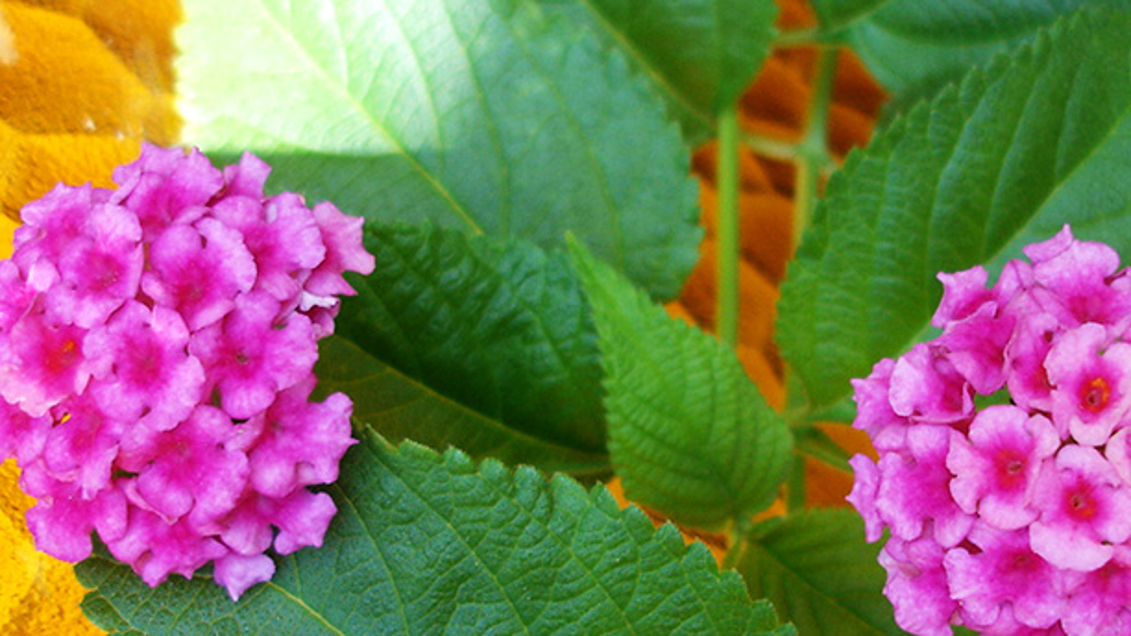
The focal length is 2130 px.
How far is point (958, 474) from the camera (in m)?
0.158
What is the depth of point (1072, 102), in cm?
18.3
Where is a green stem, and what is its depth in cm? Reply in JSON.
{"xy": [729, 228], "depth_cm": 21.3}
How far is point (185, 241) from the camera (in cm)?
15.8
